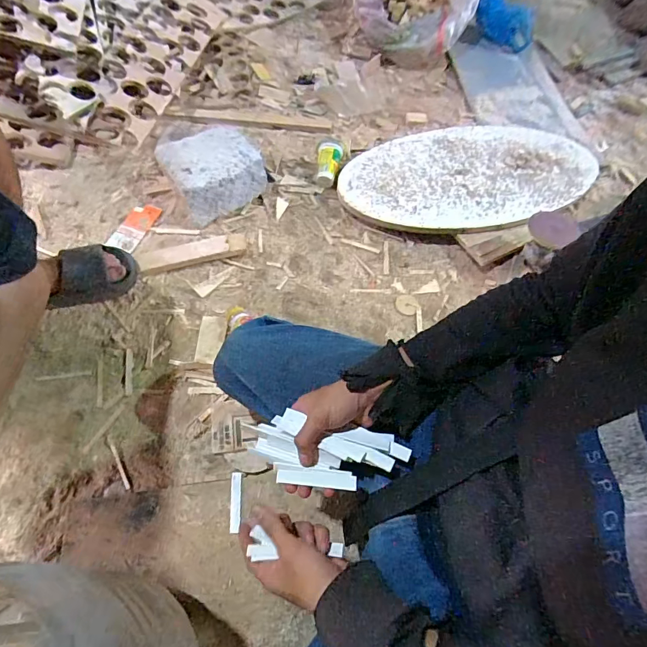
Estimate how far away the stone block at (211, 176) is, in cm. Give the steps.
Edges: (195, 133), (239, 210)
Actual size ≈ 19.7 cm
Size in pixels = √((239 - 195)² + (210 - 133)²) = 89 px
Focal length ≈ 410 px
Depth = focal length · actual size / size in pixels = 410 · 19.7 / 89 = 90.8 cm
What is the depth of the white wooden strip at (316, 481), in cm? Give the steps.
Edges: (276, 475), (357, 481)
Actual size ≈ 8.4 cm
Size in pixels = √((357 - 276)² + (481 - 475)²) = 81 px
Depth = focal length · actual size / size in pixels = 410 · 8.4 / 81 = 42.5 cm
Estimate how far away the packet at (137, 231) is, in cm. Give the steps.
Edges: (152, 205), (118, 248)
Actual size ≈ 11.6 cm
Size in pixels = √((152 - 118)² + (248 - 205)²) = 55 px
Depth = focal length · actual size / size in pixels = 410 · 11.6 / 55 = 86.5 cm
